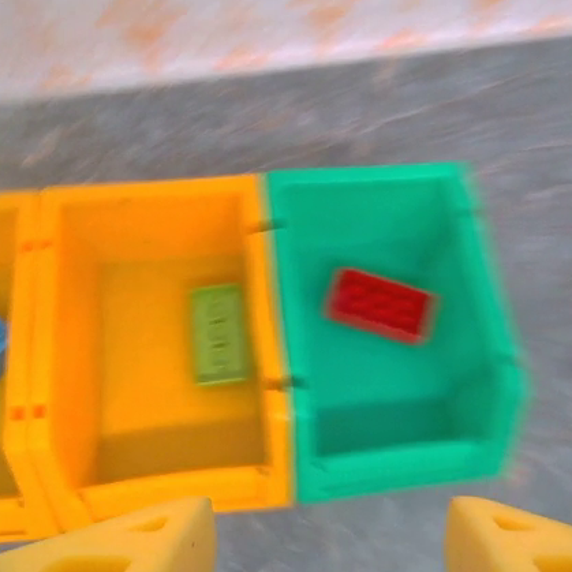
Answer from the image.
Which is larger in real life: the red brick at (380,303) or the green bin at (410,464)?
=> the green bin
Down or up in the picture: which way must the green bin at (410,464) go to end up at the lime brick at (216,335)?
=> up
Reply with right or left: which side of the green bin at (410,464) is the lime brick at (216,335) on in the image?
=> left
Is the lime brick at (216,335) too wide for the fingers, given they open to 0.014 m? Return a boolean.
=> true
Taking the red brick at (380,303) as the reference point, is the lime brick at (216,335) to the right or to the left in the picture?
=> left
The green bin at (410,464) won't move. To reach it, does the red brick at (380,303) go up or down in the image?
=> down
